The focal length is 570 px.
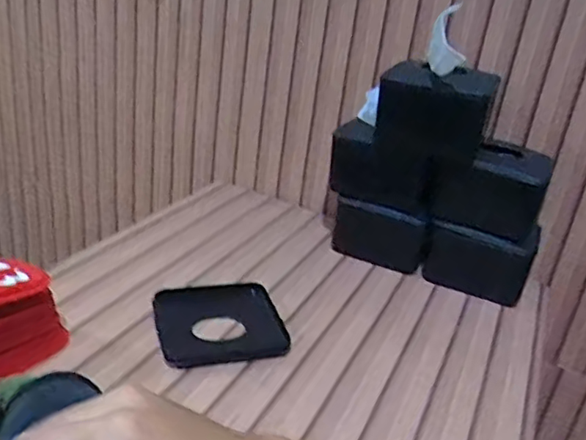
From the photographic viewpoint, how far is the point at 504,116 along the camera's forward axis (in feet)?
2.940

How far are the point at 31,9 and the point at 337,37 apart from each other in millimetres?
604

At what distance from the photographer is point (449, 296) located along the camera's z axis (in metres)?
0.742

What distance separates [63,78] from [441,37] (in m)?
0.752

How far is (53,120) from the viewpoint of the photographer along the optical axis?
1111 millimetres

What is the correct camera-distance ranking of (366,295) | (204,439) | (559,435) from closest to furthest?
1. (204,439)
2. (366,295)
3. (559,435)

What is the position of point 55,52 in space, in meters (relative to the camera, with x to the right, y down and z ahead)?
(-0.438, -0.309, 1.048)

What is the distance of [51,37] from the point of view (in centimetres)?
104.0

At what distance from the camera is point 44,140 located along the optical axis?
3.744 ft

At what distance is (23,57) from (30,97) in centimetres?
7.6

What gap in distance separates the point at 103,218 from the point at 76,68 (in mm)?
285

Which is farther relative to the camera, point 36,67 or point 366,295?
point 36,67

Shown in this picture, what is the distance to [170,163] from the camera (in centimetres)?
101.3

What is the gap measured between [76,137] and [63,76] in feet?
0.377

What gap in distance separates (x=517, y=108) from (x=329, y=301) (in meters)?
0.435

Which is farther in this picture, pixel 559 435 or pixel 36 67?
pixel 36 67

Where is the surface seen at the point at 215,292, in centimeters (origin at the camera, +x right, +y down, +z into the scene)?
(-8.5, 8.0, 63.1)

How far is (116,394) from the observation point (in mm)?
298

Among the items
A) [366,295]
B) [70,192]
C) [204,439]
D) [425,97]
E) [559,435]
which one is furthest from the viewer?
[70,192]

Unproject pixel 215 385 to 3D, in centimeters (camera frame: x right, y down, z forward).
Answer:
(-7.2, 15.4, 53.6)

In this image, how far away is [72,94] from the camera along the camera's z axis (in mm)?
1065

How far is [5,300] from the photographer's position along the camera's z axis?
470 mm
